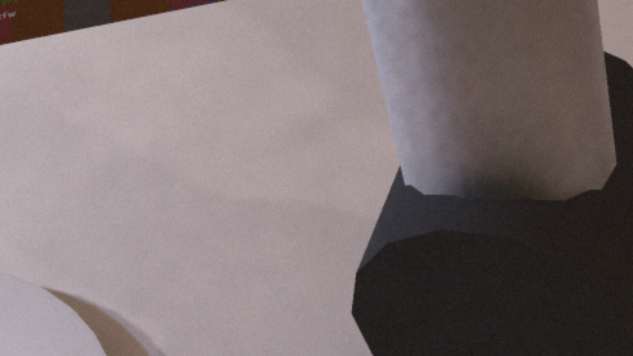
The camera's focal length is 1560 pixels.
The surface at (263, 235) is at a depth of 80 cm.
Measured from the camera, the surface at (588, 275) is 52 cm away.
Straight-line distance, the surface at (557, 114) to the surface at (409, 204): 7 cm.
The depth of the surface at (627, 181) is 56 cm.
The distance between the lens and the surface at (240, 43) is 92 cm.
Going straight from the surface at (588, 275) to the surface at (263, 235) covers 30 cm.
